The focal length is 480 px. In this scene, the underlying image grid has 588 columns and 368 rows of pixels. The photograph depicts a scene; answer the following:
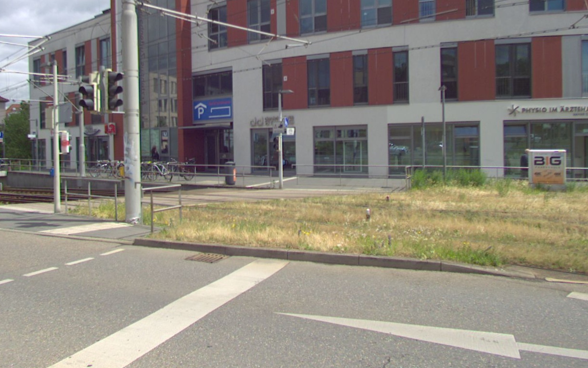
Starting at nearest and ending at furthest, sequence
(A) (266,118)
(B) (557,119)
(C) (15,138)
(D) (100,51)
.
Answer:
(B) (557,119) < (A) (266,118) < (D) (100,51) < (C) (15,138)

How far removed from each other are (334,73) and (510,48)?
8.46 metres

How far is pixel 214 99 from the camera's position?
98.2 ft

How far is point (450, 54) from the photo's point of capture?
25155 mm

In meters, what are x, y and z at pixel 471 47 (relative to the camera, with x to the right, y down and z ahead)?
(8.70, -6.60, 24.78)

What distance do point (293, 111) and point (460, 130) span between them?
8703 mm

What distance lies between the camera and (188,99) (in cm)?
3068

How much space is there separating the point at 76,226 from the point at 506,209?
34.2 ft

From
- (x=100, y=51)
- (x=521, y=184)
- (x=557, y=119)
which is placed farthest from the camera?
(x=100, y=51)

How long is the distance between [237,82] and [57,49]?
22.4 m

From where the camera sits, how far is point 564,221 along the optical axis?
425 inches

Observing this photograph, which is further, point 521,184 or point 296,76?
point 296,76

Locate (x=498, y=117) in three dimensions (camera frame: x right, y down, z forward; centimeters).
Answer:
(986, -321, 2487)

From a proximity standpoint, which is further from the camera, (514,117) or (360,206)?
(514,117)

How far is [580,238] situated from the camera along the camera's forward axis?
8577mm

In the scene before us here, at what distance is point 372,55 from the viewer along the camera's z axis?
2573cm

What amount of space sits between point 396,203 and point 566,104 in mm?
14725

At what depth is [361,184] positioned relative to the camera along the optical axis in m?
23.7

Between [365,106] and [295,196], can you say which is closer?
[295,196]

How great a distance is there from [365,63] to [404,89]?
245cm

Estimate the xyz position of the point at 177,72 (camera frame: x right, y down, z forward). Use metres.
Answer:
(-7.61, -7.07, 30.32)

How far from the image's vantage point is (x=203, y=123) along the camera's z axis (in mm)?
30572

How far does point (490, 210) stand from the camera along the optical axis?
1256 cm
